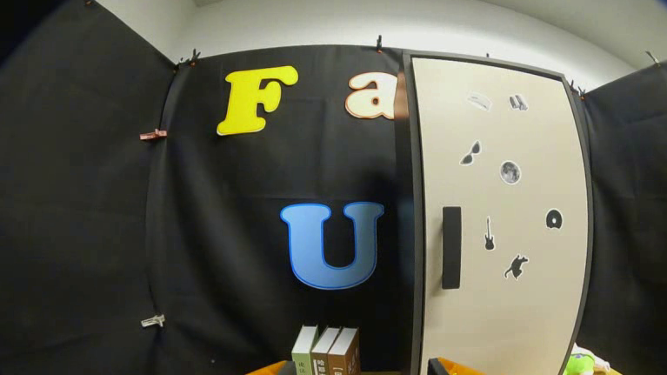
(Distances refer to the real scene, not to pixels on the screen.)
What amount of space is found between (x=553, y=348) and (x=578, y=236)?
279 mm

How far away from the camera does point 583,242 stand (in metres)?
0.376

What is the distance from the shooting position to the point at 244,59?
3.220 ft

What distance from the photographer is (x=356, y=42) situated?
101.7 cm

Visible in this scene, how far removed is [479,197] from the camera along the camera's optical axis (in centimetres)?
42.8

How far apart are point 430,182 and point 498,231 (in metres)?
0.156

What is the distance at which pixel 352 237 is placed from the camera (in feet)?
2.885

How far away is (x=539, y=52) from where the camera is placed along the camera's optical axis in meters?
0.944

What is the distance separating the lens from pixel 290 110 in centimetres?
94.9

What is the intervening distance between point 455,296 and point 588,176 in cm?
39.8

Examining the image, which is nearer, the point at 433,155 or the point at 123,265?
the point at 433,155

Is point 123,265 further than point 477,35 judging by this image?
No

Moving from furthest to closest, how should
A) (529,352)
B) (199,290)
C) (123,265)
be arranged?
(199,290) > (123,265) > (529,352)

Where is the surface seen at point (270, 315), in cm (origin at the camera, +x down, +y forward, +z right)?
(47.0, 81.4, -22.2)

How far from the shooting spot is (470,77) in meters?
0.469

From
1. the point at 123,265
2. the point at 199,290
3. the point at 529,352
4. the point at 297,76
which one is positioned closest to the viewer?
the point at 529,352

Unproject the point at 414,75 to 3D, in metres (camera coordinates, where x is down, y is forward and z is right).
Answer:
(-0.255, 0.488, 0.148)

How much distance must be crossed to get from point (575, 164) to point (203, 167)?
1034mm

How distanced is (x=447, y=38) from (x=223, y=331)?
1592 millimetres

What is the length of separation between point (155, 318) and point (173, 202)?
17.95 inches

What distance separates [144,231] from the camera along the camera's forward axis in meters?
0.773

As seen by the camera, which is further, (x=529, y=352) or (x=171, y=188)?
(x=171, y=188)

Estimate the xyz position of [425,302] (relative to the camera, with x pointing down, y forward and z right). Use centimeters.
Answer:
(22.0, 41.7, 15.7)
